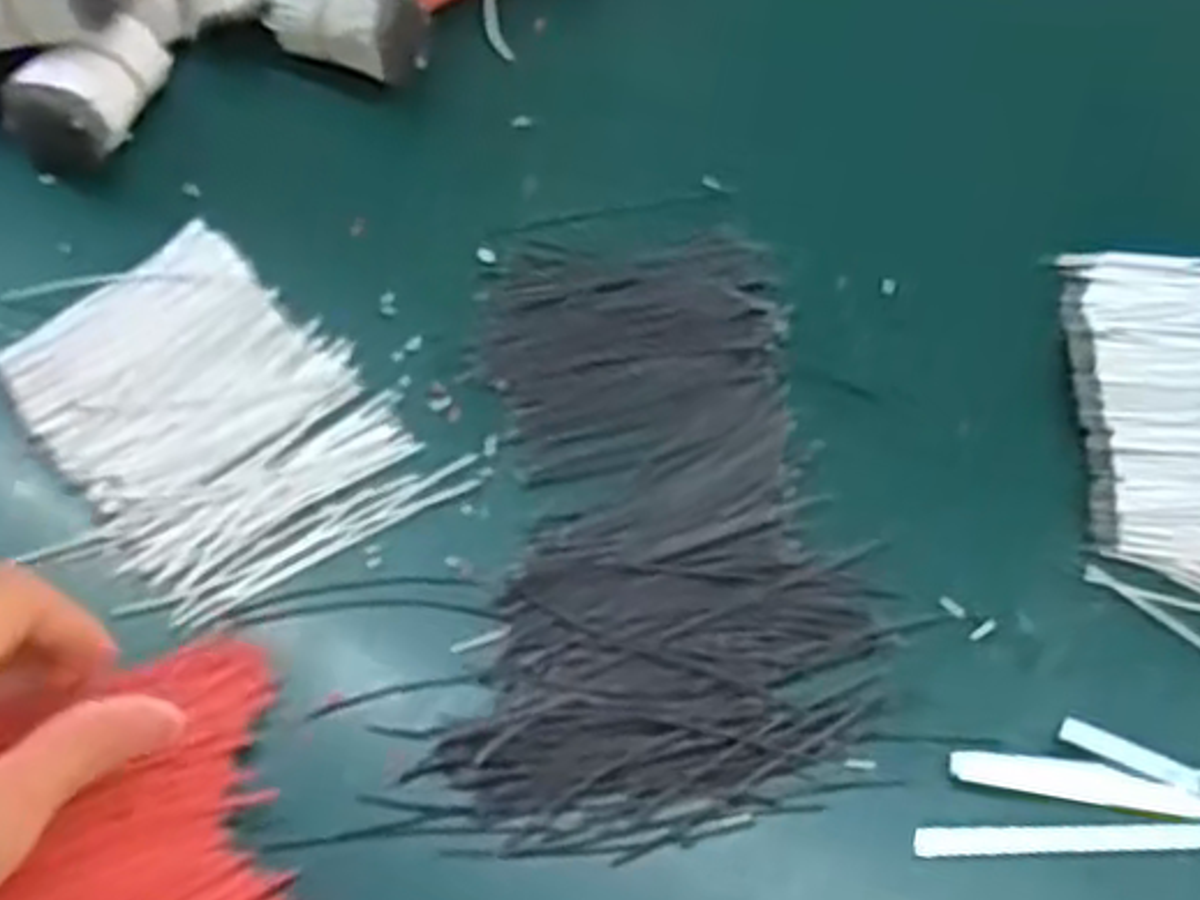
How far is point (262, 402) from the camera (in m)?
0.423
